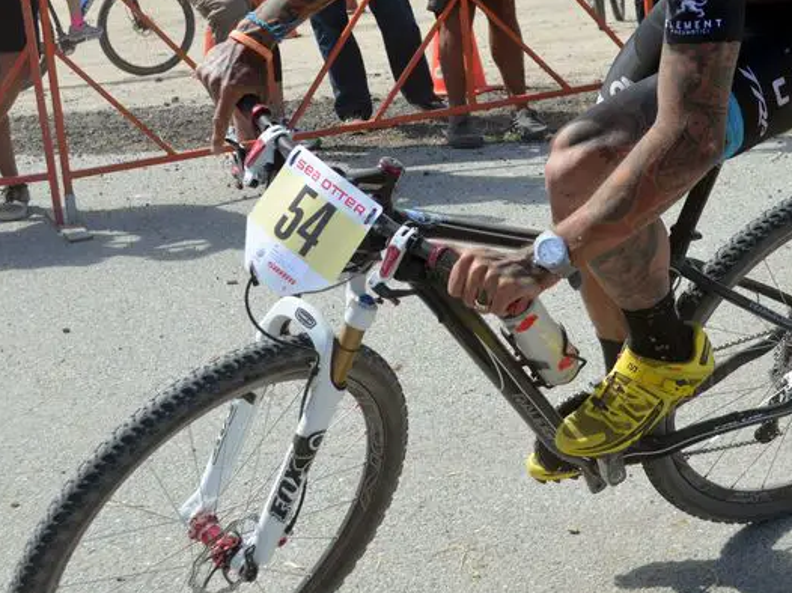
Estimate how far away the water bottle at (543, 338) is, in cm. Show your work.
Opposite edges: (516, 310), (566, 385)
Physical size ≈ 20.1 cm
Size in the image = sqrt((566 - 516)^2 + (385 - 310)^2) = 90 px
Focal length ≈ 1480 px
Depth = focal length * physical size / size in the image = 1480 * 20.1 / 90 = 330.5 cm
